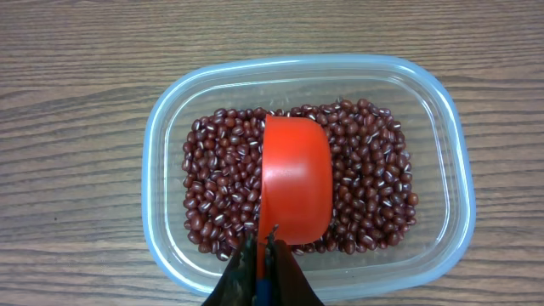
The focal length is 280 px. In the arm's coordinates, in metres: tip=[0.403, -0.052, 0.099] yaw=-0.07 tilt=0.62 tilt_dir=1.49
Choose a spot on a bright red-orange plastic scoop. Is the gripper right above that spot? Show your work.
Bright red-orange plastic scoop: at (297, 169)
Going straight down, the gripper lands at: (268, 227)
Error right in the image ≈ 0.010 m
Error up in the image ≈ 0.028 m
Image right, in the arm's axes = (cos(yaw), sin(yaw)) = (cos(-0.07), sin(-0.07)) = (0.998, -0.070)
Image up, in the arm's axes = (-sin(yaw), cos(yaw)) = (0.070, 0.998)
Move = error right × image right + error up × image up = 0.010 × (0.998, -0.070) + 0.028 × (0.070, 0.998) = (0.012, 0.027) m
Goal = tip + move = (0.403, -0.052) + (0.012, 0.027) = (0.415, -0.025) m
Length of the move = √(0.012² + 0.027²) = 0.030 m
Lined up (within 0.02 m)? 0.030 ≥ 0.02, so no
